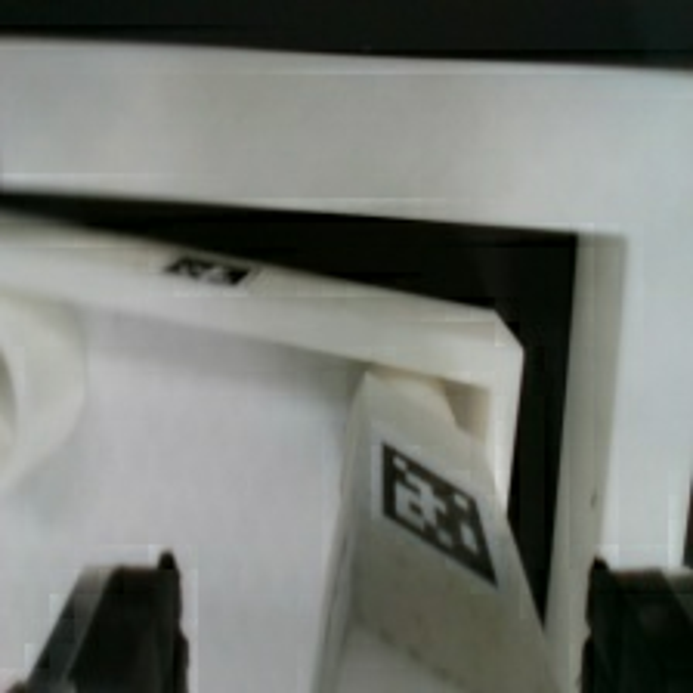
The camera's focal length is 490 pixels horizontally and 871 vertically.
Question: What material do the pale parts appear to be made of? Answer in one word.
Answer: Plastic

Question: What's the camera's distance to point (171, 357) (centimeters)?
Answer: Its depth is about 15.2 cm.

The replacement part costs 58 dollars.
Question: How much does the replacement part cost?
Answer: 58 dollars

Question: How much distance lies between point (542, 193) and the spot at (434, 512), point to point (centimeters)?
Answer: Straight line: 5.4 cm.

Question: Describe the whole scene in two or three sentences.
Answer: A close, slightly blurry view shows white parts, two of them carrying black-and-white square markers, with a pale rounded piece at the left edge. A white frame runs along the top and right, with dark gaps beside it. Two black gripper fingers show at the bottom left and bottom right.

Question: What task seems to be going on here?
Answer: Assembling white parts

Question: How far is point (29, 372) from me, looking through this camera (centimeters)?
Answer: 13.8 cm, roughly.

